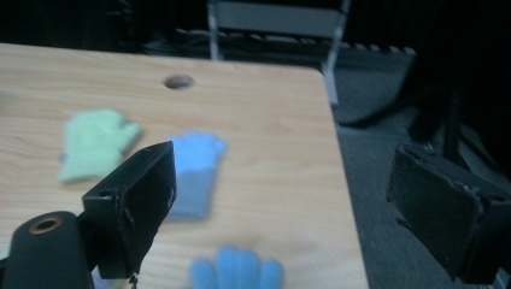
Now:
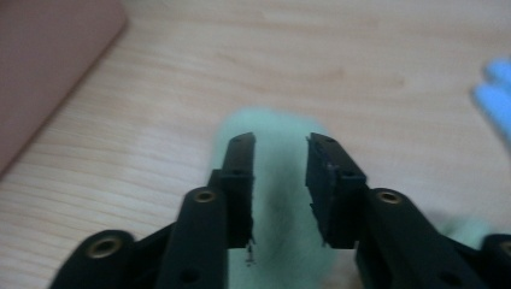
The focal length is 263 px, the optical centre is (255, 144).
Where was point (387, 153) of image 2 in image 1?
[83, 187]
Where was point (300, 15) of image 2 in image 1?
[85, 111]
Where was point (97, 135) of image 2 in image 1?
out of view
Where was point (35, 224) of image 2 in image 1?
out of view
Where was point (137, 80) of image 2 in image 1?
out of view
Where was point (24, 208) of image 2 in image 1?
out of view
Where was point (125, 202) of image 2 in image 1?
out of view
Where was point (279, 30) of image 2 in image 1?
[65, 121]
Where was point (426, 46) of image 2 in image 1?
[148, 127]
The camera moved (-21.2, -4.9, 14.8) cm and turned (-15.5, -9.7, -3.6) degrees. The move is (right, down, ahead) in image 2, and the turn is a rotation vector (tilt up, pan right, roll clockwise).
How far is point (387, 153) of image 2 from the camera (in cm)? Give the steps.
In image 1: (83, 187)
Lens distortion: small
Without the rotation = (83, 187) rotated by (15.5, 9.7, 3.6) degrees = (141, 106)
Disparity in x = 141 − 387 = -246 px
Pixels from centre = 141 − 255 = -114 px
Depth = (focal length × move right − pixels from centre × move ahead) ÷ disparity = (263 × (-21.2) − (-114) × 14.8) ÷ (-246) = (-5575.6 − (-1687.2)) ÷ (-246) = -3888.4 ÷ (-246) = 15.8 cm
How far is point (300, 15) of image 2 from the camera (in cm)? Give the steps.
In image 1: (85, 111)
Lens distortion: small
Without the rotation = (85, 111) rotated by (15.5, 9.7, 3.6) degrees = (137, 31)
Disparity in x = 137 − 300 = -163 px
Pixels from centre = 137 − 255 = -118 px
Depth = (focal length × move right − pixels from centre × move ahead) ÷ disparity = (263 × (-21.2) − (-118) × 14.8) ÷ (-163) = (-5575.6 − (-1746.4)) ÷ (-163) = -3829.2 ÷ (-163) = 23.5 cm
